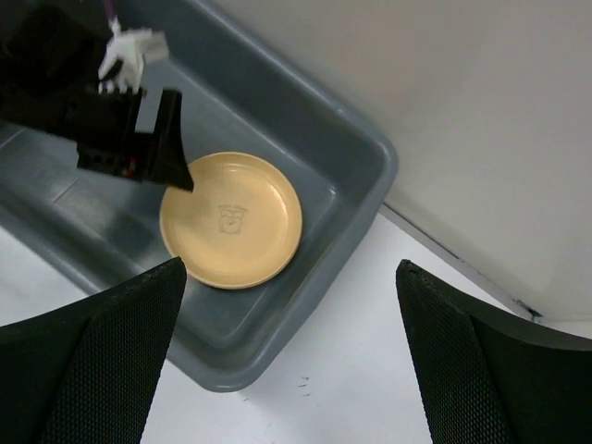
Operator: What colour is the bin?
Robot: Dark grey
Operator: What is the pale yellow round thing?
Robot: It is a plate with a small drawing in the middle.
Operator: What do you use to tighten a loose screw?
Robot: A screwdriver
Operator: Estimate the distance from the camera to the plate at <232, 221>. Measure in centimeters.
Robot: 54.2
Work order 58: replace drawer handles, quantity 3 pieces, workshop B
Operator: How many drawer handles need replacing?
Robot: 3 pieces
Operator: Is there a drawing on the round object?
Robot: Yes, there is
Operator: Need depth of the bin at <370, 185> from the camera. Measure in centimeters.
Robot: 48.7
